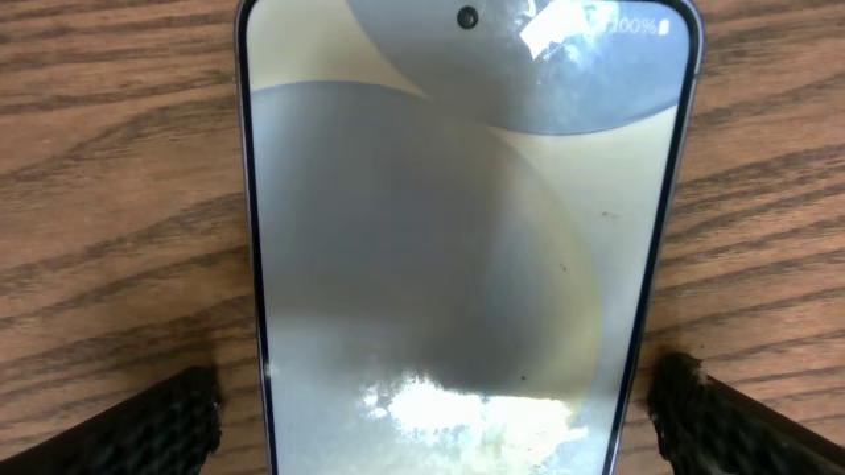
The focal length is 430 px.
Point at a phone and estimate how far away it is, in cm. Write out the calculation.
Pixel: (461, 226)
Edges: (251, 237), (660, 237)
Size in the image = 660 − 251 = 409 px
Actual size ≈ 7.5 cm
Depth = focal length × actual size / size in the image = 430 × 7.5 / 409 = 7.9 cm
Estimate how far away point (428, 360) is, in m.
0.088
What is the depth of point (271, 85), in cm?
7.1
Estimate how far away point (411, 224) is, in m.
0.079
